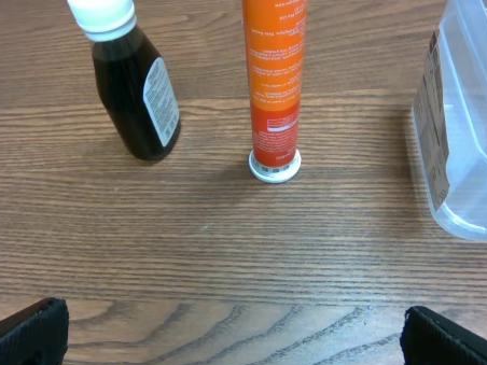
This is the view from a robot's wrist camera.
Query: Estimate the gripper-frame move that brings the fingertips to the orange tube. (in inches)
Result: Right 0.6 in; up 3.0 in; forward 3.3 in.
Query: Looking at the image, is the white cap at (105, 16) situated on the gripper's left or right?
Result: Left.
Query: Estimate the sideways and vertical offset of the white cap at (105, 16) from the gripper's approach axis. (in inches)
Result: Left 2.4 in; up 3.0 in.
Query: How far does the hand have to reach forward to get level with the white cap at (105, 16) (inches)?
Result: ~4.6 in.
